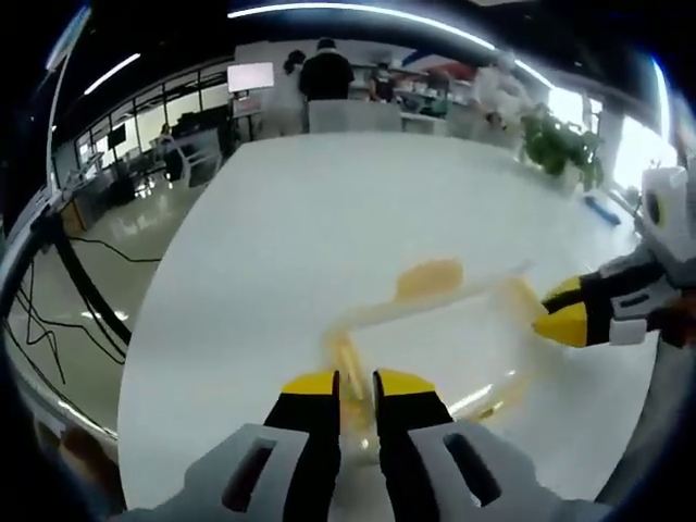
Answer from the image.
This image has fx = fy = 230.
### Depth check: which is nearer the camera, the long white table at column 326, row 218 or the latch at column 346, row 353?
the latch

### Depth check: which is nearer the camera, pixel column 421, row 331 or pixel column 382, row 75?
pixel column 421, row 331

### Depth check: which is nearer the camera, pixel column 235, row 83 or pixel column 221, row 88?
pixel column 235, row 83

